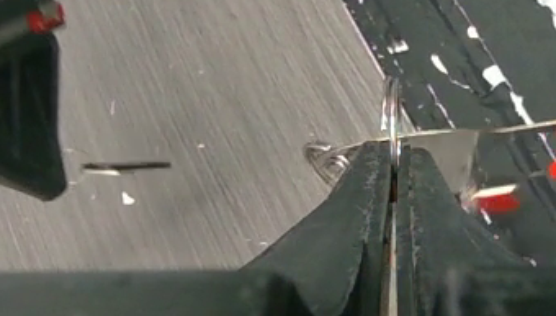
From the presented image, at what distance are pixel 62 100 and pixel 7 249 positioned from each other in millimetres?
108

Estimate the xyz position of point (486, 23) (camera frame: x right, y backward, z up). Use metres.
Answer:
(0.122, -0.398, 0.078)

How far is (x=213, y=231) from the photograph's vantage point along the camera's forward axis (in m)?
0.466

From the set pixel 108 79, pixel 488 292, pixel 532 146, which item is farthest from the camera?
pixel 108 79

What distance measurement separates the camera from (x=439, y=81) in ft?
1.340

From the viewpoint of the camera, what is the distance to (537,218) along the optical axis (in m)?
0.376

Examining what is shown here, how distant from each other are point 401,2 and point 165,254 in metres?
0.219

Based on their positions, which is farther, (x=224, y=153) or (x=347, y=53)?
(x=224, y=153)

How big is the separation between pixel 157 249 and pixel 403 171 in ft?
1.228

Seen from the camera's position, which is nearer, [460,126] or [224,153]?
[460,126]

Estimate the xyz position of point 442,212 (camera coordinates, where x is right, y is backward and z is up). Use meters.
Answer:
(0.024, -0.103, -0.008)

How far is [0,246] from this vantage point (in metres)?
0.539

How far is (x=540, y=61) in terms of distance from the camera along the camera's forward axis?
1.252 ft

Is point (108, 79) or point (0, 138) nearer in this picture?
point (0, 138)

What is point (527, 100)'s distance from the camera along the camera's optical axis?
38.3cm

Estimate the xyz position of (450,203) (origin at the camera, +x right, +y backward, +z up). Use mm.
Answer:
(26, -106, -7)

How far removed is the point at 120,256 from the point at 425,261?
1.406 feet

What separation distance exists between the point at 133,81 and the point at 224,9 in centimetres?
8.2

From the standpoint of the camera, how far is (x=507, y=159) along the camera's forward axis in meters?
0.386

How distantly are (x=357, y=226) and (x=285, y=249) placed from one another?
0.038 ft

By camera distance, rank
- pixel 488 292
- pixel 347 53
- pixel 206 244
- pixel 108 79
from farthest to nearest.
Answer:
pixel 108 79, pixel 206 244, pixel 347 53, pixel 488 292

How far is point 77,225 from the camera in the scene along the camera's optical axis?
1.681ft

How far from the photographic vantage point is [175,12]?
0.498 metres
